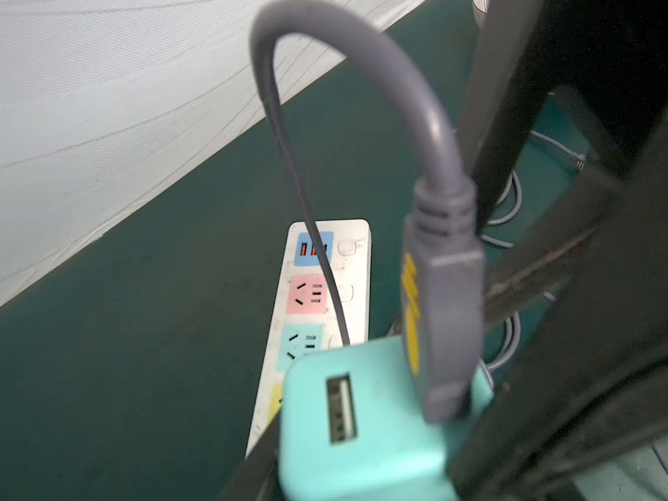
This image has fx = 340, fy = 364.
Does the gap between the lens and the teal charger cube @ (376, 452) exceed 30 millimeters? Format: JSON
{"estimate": true}
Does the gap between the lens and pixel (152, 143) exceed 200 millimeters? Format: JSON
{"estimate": true}
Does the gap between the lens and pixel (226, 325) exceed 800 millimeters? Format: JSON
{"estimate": false}
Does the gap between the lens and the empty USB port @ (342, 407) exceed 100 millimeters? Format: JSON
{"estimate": false}
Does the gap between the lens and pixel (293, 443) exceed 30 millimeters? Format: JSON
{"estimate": true}
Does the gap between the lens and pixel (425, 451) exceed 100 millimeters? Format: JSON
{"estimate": false}
